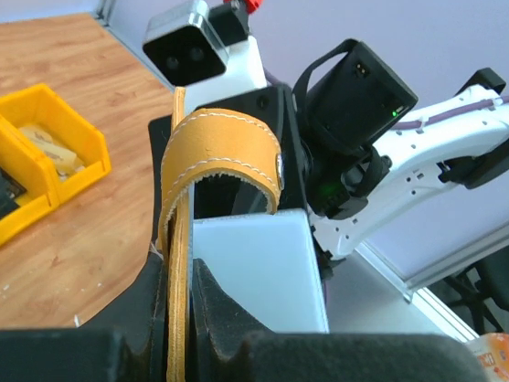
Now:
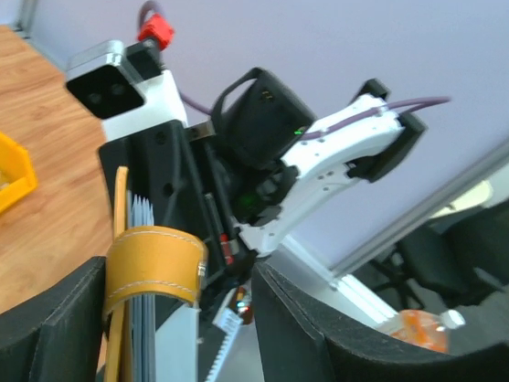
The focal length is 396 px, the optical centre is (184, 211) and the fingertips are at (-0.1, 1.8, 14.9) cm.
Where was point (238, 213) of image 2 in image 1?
[316, 203]
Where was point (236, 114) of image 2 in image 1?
[322, 92]
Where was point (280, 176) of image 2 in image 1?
[368, 166]
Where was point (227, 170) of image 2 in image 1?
[307, 153]
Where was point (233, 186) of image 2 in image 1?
[312, 173]
